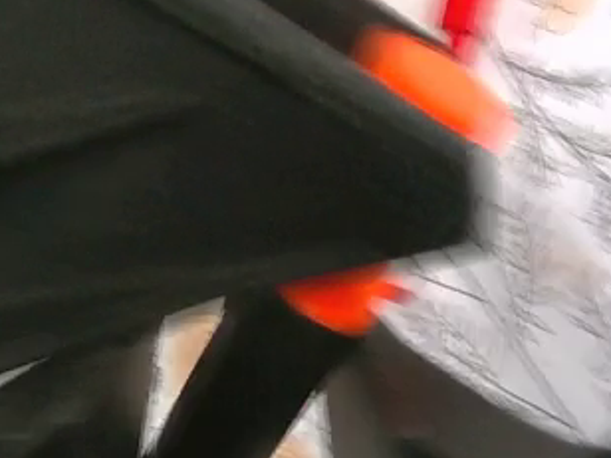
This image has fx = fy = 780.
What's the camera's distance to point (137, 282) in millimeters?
Looks like 83 mm.

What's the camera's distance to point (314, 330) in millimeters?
Looks like 99 mm.

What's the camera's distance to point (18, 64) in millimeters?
Looks like 71 mm.

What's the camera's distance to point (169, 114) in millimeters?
Looks like 75 mm.

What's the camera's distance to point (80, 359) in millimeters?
Looks like 99 mm.

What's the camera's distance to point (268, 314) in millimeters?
Looks like 99 mm.

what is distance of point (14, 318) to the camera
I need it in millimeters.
It's roughly 82 mm from the lens.

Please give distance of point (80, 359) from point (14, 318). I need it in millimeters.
About 19 mm apart.

